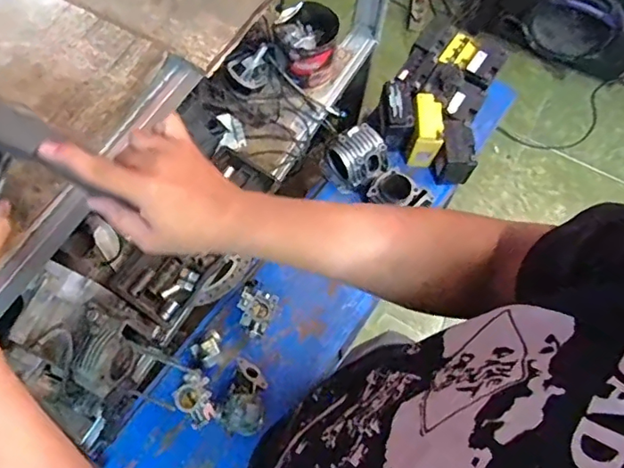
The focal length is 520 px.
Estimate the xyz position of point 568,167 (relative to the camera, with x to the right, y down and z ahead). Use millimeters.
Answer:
(815, -218, 1714)

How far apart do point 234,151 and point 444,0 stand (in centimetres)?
127.1

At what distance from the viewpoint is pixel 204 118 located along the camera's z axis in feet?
3.589

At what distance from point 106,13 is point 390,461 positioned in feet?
1.844

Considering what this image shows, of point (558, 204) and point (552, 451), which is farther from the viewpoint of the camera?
point (558, 204)

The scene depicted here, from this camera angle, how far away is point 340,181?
3.872 feet

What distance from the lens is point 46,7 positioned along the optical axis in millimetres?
589

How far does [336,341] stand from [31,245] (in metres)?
0.650

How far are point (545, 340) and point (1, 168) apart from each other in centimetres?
42.0

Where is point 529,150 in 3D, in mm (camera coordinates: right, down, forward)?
(704, -278, 1738)

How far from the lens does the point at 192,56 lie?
0.573 metres

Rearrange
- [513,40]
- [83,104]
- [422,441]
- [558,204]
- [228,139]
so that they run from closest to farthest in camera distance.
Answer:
[422,441] → [83,104] → [228,139] → [558,204] → [513,40]

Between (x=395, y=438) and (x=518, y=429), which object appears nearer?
(x=518, y=429)

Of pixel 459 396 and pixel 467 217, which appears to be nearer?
pixel 459 396

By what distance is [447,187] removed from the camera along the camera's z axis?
3.945 feet

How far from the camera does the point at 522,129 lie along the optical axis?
1.800m

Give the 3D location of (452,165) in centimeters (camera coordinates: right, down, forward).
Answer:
(30.3, -15.2, 115.0)

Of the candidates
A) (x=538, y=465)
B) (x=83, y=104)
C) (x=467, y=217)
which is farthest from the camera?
(x=83, y=104)

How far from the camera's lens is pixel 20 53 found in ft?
1.850

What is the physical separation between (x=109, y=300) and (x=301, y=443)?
1.810ft

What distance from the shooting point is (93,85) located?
1.807ft

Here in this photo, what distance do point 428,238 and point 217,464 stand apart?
73.5 centimetres

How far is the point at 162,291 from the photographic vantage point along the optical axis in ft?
3.389
